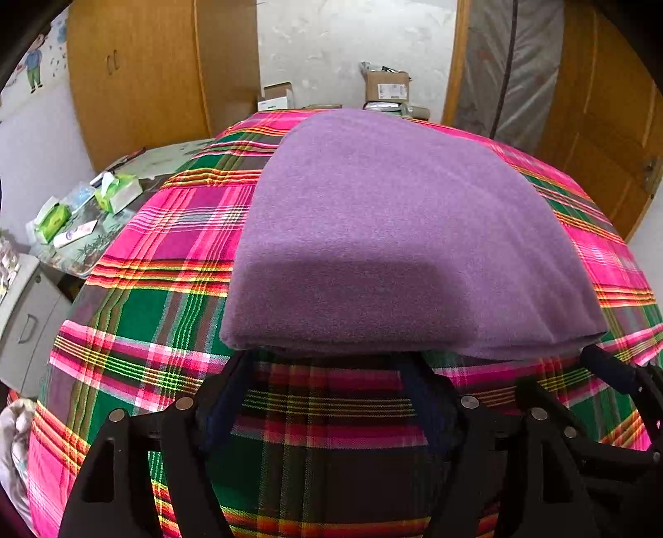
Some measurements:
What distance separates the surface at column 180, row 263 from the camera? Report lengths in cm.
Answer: About 16.2 cm
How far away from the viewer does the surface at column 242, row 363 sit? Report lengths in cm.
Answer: About 9.6 cm
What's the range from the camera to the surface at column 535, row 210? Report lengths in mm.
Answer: About 141 mm
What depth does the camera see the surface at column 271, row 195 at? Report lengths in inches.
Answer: About 5.0 in
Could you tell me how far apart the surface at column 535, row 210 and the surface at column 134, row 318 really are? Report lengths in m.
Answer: About 0.294 m
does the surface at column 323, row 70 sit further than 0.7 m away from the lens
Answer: Yes
